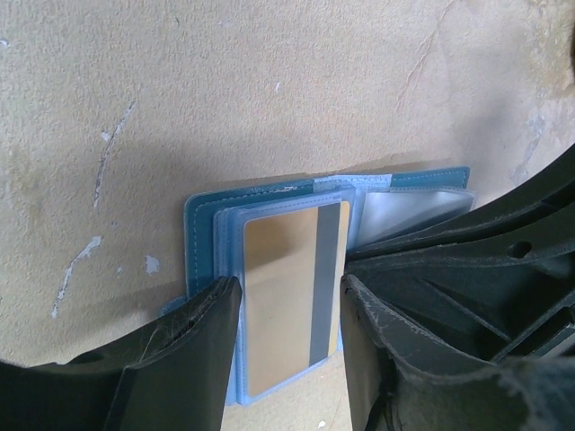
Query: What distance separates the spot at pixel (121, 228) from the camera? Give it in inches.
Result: Relative to the camera, the spot at pixel (121, 228) sits at a depth of 5.2 inches.
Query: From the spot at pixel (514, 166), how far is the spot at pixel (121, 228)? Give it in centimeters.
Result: The estimated distance from the spot at pixel (121, 228) to the spot at pixel (514, 166) is 26.5 centimeters.
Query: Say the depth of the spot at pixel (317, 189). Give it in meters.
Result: The camera is separated from the spot at pixel (317, 189) by 0.172 meters.
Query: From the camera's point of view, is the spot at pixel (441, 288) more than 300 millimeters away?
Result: No
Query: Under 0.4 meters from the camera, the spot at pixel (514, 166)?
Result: Yes
